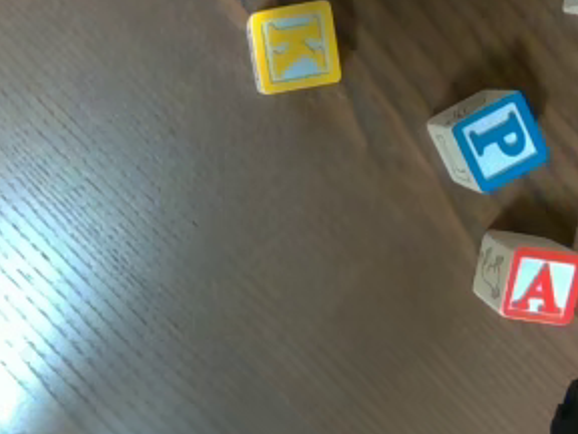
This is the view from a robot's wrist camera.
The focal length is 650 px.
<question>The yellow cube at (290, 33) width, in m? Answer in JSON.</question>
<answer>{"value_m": 0.031}</answer>
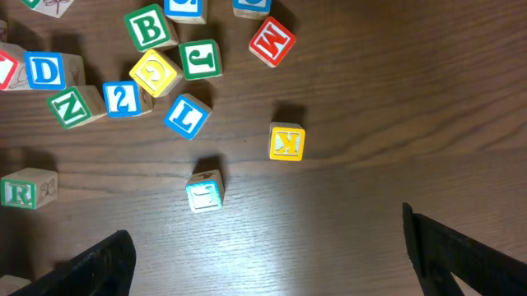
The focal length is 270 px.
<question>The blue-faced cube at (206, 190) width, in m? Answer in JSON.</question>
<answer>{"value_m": 0.035}</answer>
